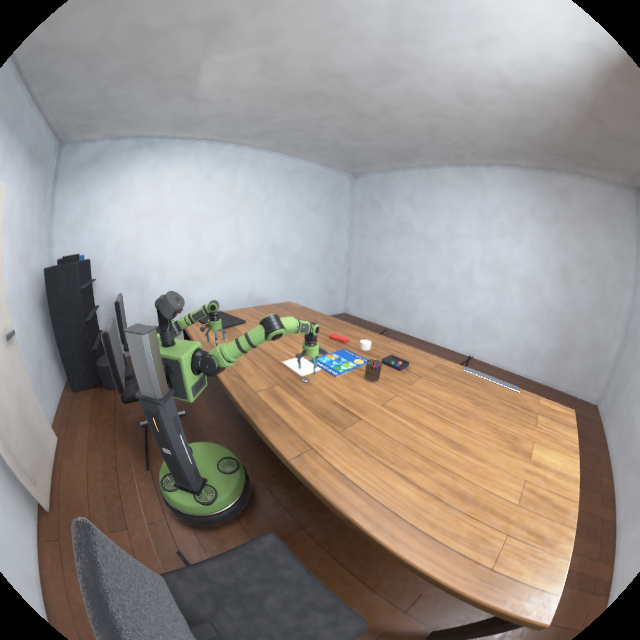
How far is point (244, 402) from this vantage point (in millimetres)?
1056

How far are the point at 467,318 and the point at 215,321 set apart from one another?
3504mm

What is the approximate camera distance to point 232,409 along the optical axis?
204.7 cm

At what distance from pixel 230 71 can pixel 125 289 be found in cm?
277.2

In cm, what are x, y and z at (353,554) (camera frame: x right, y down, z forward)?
(17.8, 124.8, 87.3)

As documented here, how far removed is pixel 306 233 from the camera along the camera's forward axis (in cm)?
416.3

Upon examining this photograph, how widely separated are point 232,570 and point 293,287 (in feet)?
13.441

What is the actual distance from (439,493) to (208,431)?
1.761m

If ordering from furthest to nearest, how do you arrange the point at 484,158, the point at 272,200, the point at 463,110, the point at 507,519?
the point at 272,200
the point at 484,158
the point at 463,110
the point at 507,519

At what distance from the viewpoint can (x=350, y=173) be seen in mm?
4378

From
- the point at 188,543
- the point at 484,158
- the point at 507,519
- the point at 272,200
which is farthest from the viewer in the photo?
the point at 272,200

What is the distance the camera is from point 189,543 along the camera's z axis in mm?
802

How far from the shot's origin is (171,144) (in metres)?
2.263

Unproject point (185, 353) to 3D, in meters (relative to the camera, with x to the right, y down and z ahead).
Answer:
(-0.534, 0.133, 0.869)

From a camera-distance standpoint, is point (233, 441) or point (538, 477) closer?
point (538, 477)

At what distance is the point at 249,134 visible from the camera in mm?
2559

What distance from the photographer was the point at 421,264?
12.445 feet

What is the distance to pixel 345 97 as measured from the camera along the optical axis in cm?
167.9

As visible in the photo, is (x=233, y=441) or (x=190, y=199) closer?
(x=233, y=441)

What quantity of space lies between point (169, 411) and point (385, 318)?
165.13 inches

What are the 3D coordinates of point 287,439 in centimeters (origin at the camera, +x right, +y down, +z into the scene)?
(-12.4, 45.8, 85.9)

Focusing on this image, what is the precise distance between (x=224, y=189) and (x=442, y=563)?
402.6 centimetres

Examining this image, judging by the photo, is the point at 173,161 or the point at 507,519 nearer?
the point at 507,519
